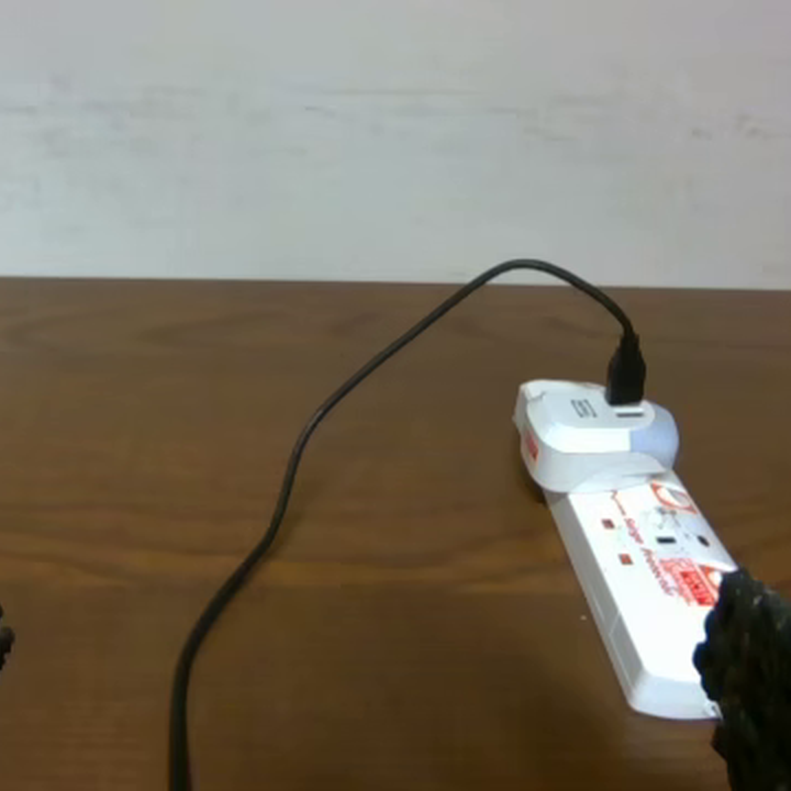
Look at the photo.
gripper tip distance to the white adapter:
9.4 inches
